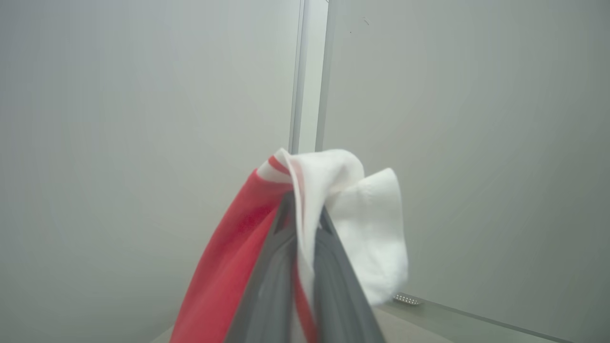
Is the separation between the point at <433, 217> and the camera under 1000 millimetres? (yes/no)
Yes.

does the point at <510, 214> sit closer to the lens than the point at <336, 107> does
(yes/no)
Yes.

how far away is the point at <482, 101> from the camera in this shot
561 millimetres.

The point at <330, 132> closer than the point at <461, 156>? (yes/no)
No.

